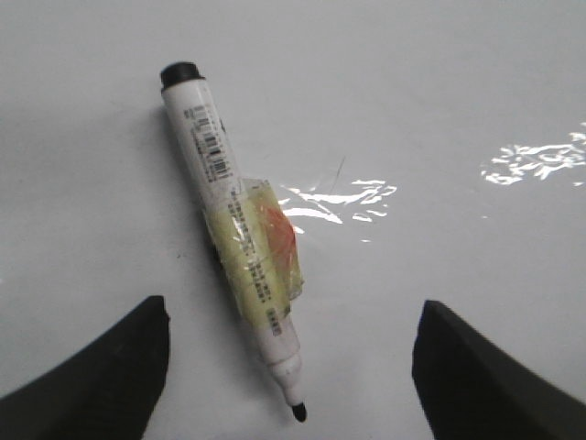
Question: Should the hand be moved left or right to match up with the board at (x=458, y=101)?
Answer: Right

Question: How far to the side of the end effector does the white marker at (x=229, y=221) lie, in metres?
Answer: Left: 0.021 metres

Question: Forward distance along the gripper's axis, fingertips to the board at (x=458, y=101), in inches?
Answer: Approximately 3.9 inches

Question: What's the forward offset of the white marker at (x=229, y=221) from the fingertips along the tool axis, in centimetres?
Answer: Approximately 4.5 centimetres

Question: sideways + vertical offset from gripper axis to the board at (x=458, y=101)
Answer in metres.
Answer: Right: 0.072 metres, then up: 0.044 metres

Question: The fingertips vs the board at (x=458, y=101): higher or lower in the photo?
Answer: Lower

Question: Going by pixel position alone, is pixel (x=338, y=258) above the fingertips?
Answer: Yes

